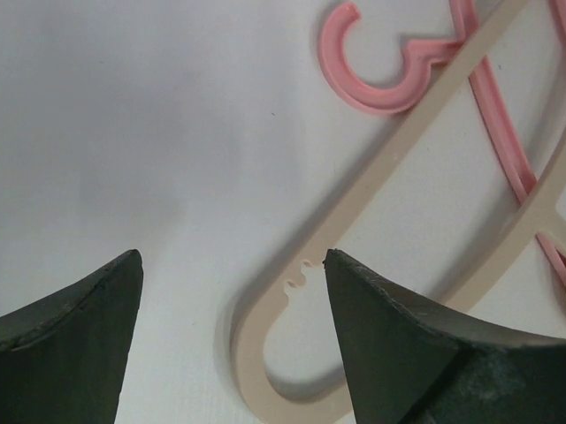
Question: Would the pink hook near <427, 53> have to move rightward in the image to sit directly above or below the beige hook near <248, 348>?
Answer: No.

Question: Would sliding the beige hook near <248, 348> a little rightward in the image bring it nearer to the pink hook near <427, 53>?
Answer: Yes.

